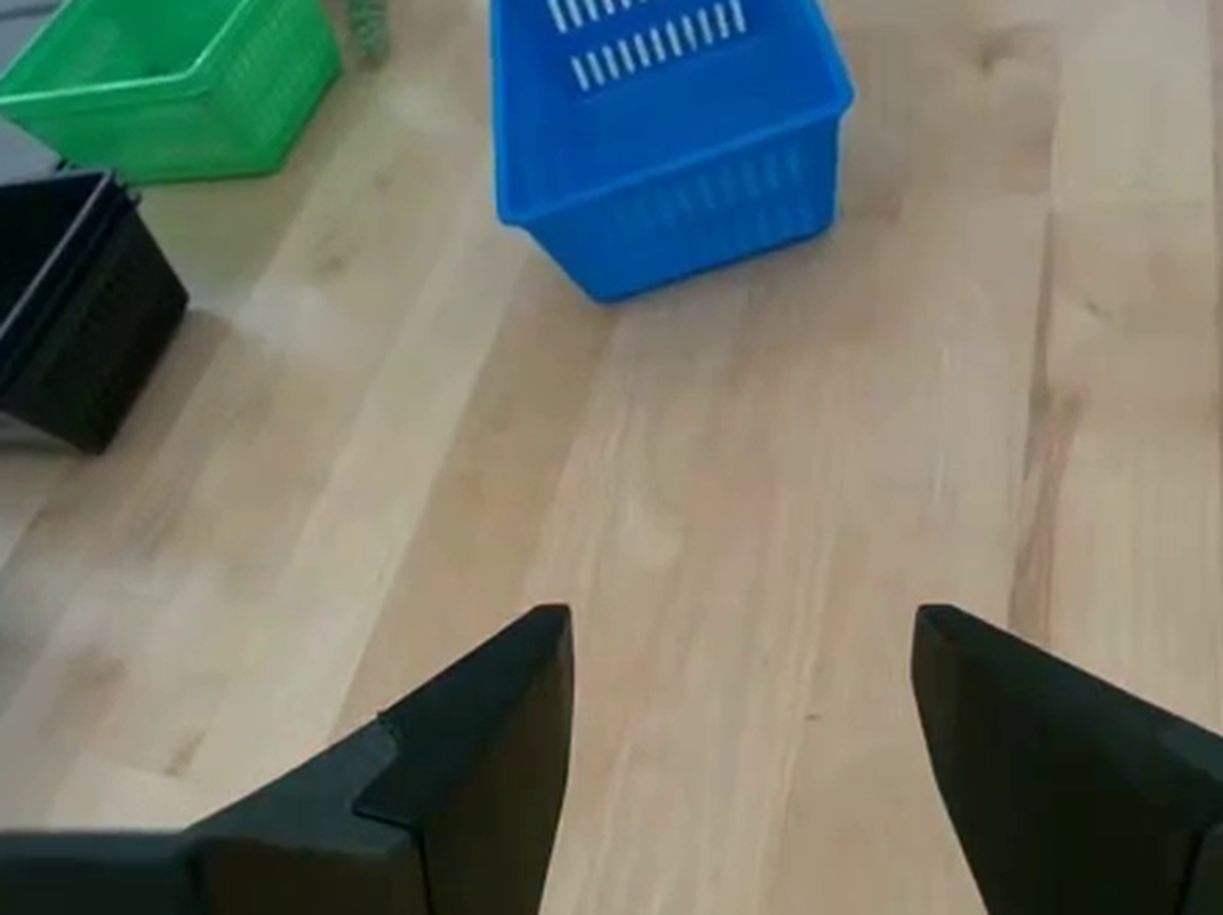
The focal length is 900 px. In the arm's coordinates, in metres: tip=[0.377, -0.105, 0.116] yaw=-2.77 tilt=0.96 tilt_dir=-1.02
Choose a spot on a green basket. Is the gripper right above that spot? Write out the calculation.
Green basket: pixel (167, 84)
Going straight down, the gripper lands at: (840, 868)
Offset right in the picture ≈ -0.251 m
Offset up in the picture ≈ 0.328 m
Picture right, in the arm's axes = (cos(yaw), sin(yaw)) = (cos(-2.77), sin(-2.77)) = (-0.932, -0.363)
Picture up, in the arm's axes = (-sin(yaw), cos(yaw)) = (0.363, -0.932)
Move = offset right × picture right + offset up × picture up = -0.251 × (-0.932, -0.363) + 0.328 × (0.363, -0.932) = (0.353, -0.215) m
Target = tip + move = (0.377, -0.105) + (0.353, -0.215) = (0.730, -0.320) m
Length of the move = √(0.353² + (-0.215)²) = 0.413 m
Lined up (within 0.02 m)? 0.413 ≥ 0.02, so no
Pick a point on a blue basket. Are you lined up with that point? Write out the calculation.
Blue basket: pixel (672, 92)
Going straight down, the gripper lands at: (840, 868)
Offset right in the picture ≈ -0.034 m
Offset up in the picture ≈ 0.309 m
Picture right, in the arm's axes = (cos(yaw), sin(yaw)) = (cos(-2.77), sin(-2.77)) = (-0.932, -0.363)
Picture up, in the arm's axes = (-sin(yaw), cos(yaw)) = (0.363, -0.932)
Move = offset right × picture right + offset up × picture up = -0.034 × (-0.932, -0.363) + 0.309 × (0.363, -0.932) = (0.144, -0.276) m
Target = tip + move = (0.377, -0.105) + (0.144, -0.276) = (0.521, -0.381) m
Length of the move = √(0.144² + (-0.276)²) = 0.311 m
Lined up (within 0.02 m)? 0.311 ≥ 0.02, so no
